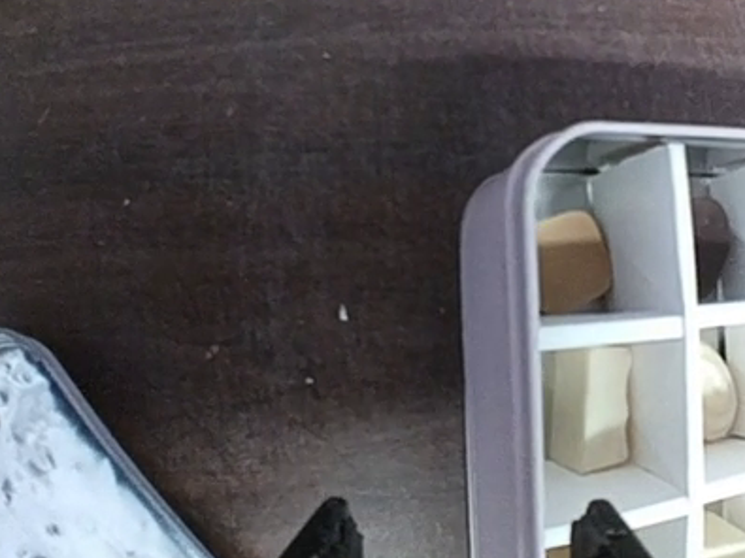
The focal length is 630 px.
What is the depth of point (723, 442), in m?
0.179
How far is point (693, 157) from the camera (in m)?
0.176
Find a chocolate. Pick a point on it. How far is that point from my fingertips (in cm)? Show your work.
Where the fingertips would meet: pixel (466, 529), depth ~ 9.3 cm
Chocolate: pixel (713, 230), depth ~ 18.4 cm
Forward = object depth - fingertip depth = 18.4 - 9.3 = 9.1 cm
Right of the fingertips ~ 7.7 cm
Down from the fingertips ~ -4.4 cm
Total distance = sqrt(forward**2 + right**2 + down**2) = sqrt(9.1**2 + 7.7**2 + (-4.4)**2) = 12.7 cm
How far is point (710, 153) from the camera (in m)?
0.171
